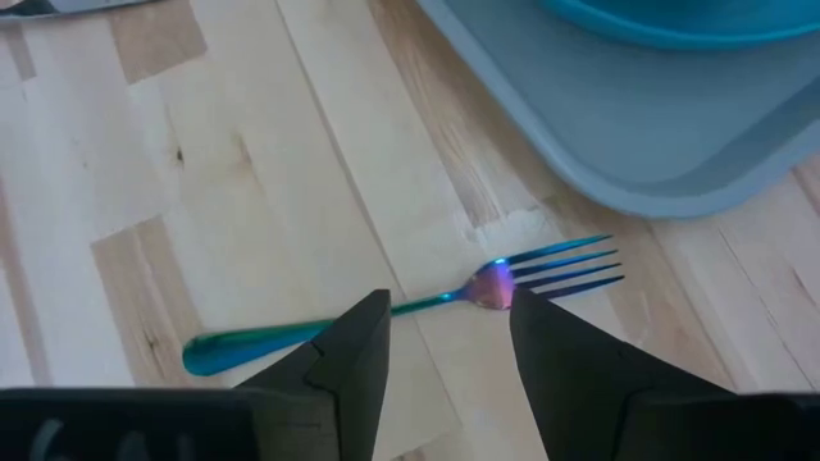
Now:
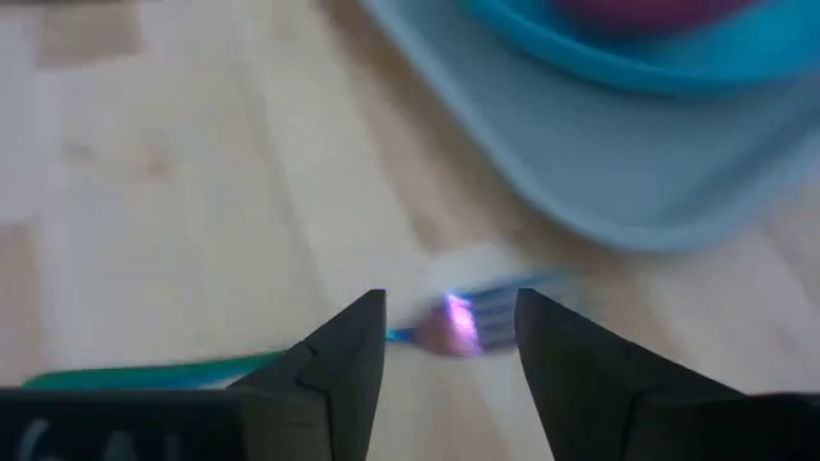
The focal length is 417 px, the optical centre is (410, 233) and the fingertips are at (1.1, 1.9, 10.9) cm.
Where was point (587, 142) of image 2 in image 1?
[620, 106]
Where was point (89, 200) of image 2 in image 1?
[193, 196]
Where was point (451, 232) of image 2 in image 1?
[493, 201]
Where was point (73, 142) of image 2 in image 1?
[169, 146]
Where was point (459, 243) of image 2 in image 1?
[500, 211]
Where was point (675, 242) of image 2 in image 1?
[696, 209]
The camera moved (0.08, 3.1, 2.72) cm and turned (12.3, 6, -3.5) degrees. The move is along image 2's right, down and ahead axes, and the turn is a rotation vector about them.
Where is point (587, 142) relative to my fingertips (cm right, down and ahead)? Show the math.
Same point in image 1: (620, 106)
Lens distortion: small
Without the rotation = (620, 106) rotated by (-12.3, -6, 3.5) degrees = (565, 213)
Shift in y = 213 − 142 = 71 px
Pixels from centre = 213 − 233 = -20 px
Depth = (focal length × move down − pixels from centre × move ahead) / shift = (417 × 3.1 − (-20) × 2.72) / 71 = (1292.7 − (-54.4)) / 71 = 1347.1 / 71 = 19.0 cm
Right of the camera = (x − centre x) × depth / focal length = (587 − 410) × 19.0 / 417 = 8.1 cm
Down from the camera = (y − centre y) × depth / focal length = (142 − 233) × 19.0 / 417 = -4.1 cm
From the fingertips = (right, down, depth) − fingertips = (8.1, -4.1, 19.0) − (1.1, 1.9, 10.9) = (7.0, -6.0, 8.1) cm
Would closing now pinch that exact spot? no
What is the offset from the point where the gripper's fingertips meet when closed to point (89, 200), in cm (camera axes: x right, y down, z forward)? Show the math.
Same point in image 1: (193, 196)
Lens distortion: small
Without the rotation = (193, 196) rotated by (-12.3, -6, 3.5) degrees = (134, 271)
Shift in y = 271 − 200 = 71 px
Pixels from centre = 271 − 233 = 38 px
Depth = (focal length × move down − pixels from centre × move ahead) / shift = (417 × 3.1 − 38 × 2.72) / 71 = (1292.7 − 103.36) / 71 = 1189.34 / 71 = 16.8 cm
Right of the camera ≈ -13.1 cm
Down from the camera ≈ -1.4 cm
From the fingertips = (right, down, depth) − fingertips = (-13.1, -1.4, 16.8) − (1.1, 1.9, 10.9) = (-14.2, -3.3, 5.9) cm
Would closing now pinch that exact spot? no
